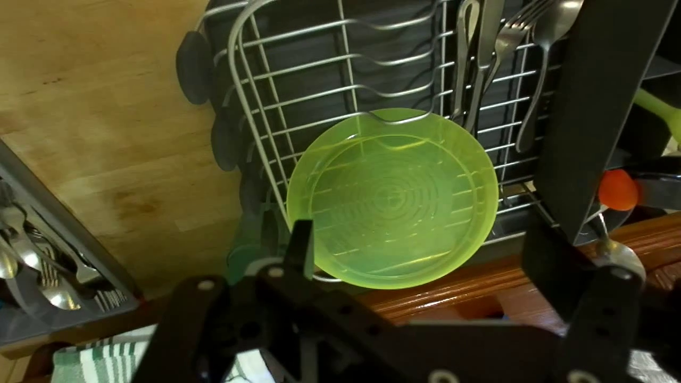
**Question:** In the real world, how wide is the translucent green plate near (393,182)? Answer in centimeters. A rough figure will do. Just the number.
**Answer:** 19

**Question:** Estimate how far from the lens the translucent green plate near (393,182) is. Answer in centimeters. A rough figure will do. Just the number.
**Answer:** 37

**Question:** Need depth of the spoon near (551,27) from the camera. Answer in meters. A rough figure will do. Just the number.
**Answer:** 0.36

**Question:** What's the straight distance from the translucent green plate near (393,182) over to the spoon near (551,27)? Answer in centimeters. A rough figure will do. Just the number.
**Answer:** 20

